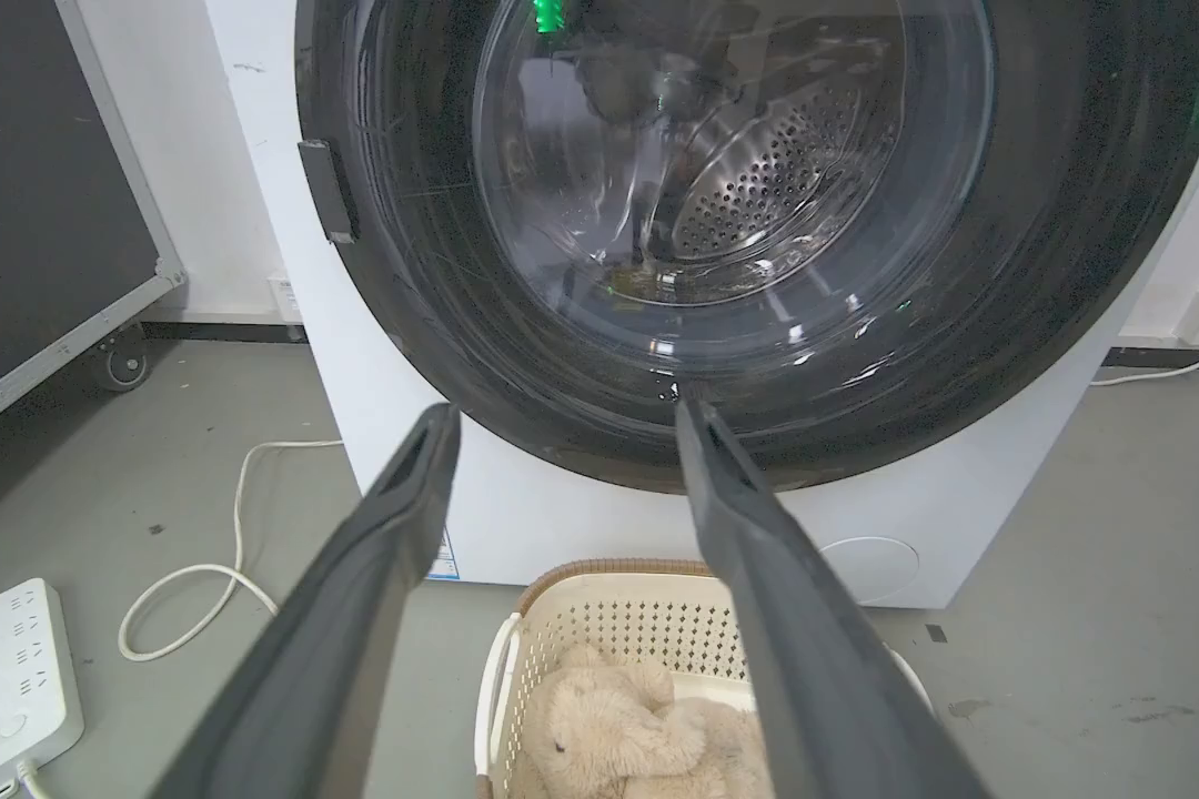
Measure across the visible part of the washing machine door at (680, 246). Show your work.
True size ≈ 47.9 cm
Opposite edges: (339, 246), (1152, 246)
Size in the image = 1152 - 339 = 813 px
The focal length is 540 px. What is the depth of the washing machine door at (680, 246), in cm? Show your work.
Depth = focal length × true size / size in the image = 540 × 47.9 / 813 = 31.8 cm
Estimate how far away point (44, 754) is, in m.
0.481
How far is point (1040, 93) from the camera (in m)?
0.276
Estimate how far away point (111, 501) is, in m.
0.769
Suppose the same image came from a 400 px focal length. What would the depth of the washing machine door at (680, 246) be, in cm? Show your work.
Depth = focal length × true size / size in the image = 400 × 47.9 / 813 = 23.6 cm
